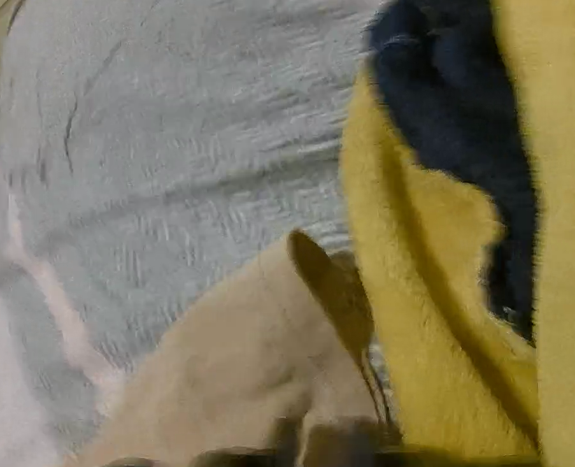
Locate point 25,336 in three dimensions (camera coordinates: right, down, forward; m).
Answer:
(-0.243, 0.084, 0.379)

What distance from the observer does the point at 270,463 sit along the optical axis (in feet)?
0.302

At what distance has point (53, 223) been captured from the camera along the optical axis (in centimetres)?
40.6

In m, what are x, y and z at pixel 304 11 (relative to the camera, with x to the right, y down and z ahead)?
(0.009, -0.149, 0.292)

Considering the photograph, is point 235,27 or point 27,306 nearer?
point 235,27

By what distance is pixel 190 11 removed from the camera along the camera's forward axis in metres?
0.328

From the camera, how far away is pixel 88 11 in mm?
411

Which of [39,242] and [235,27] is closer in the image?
[235,27]

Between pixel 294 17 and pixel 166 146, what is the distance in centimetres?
12.5

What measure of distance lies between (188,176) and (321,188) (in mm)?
101

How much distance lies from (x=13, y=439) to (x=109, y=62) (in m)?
0.330

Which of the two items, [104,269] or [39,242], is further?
[39,242]

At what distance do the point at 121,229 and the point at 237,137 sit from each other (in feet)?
0.368

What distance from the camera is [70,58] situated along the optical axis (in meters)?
0.417

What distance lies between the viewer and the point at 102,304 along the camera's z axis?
32.0 cm

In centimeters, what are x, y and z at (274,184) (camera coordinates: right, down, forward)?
(-0.8, -2.8, 27.2)

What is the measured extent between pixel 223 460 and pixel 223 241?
19.6cm

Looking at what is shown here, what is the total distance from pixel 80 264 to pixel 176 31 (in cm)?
19.5

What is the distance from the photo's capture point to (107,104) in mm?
363

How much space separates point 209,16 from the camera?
12.62 inches

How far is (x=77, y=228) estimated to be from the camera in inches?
14.65
